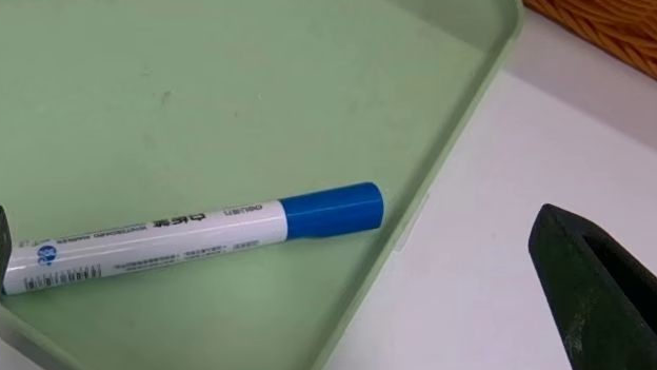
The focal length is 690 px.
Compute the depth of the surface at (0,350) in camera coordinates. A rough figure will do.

The surface at (0,350) sits about 0.21 metres away.

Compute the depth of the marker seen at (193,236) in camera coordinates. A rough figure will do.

The marker seen at (193,236) sits about 0.23 metres away.

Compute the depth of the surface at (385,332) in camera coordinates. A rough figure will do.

The surface at (385,332) sits about 0.25 metres away.

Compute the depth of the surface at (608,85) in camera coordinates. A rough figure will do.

The surface at (608,85) sits about 0.35 metres away.

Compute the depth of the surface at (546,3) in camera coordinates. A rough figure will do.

The surface at (546,3) sits about 0.36 metres away.

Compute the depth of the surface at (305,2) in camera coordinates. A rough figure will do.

The surface at (305,2) sits about 0.33 metres away.

